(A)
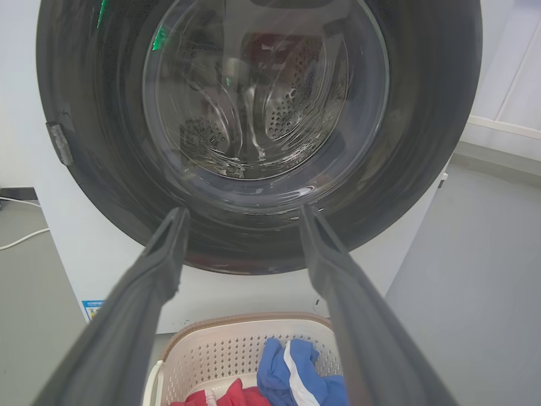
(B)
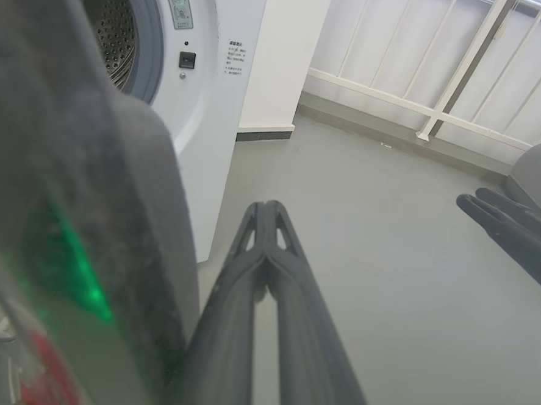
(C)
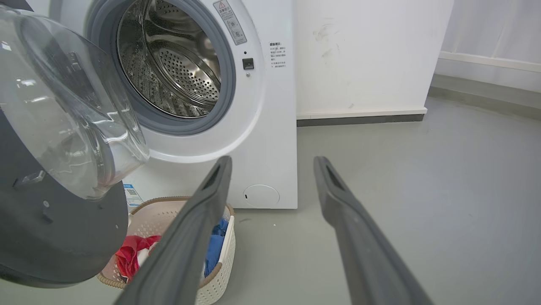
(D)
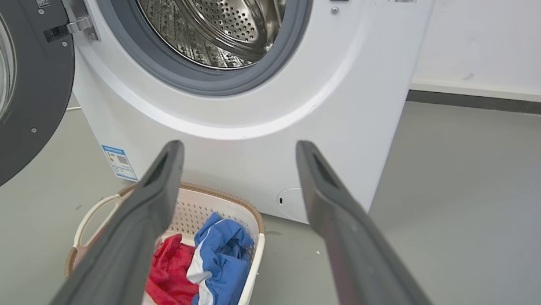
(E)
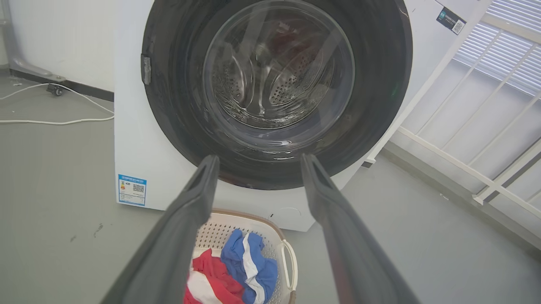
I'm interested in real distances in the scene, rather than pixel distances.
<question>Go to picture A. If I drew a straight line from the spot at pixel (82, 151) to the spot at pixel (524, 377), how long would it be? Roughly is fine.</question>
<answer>~0.90 m</answer>
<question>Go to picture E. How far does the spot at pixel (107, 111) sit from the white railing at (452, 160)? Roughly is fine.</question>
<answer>Approximately 2.29 m.</answer>
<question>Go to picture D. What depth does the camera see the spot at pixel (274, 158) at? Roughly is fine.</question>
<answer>I'd estimate 0.52 m.</answer>
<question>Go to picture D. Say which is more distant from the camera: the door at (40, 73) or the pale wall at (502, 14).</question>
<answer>The pale wall.</answer>
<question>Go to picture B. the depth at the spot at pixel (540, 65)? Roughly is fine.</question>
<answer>1.40 m, roughly.</answer>
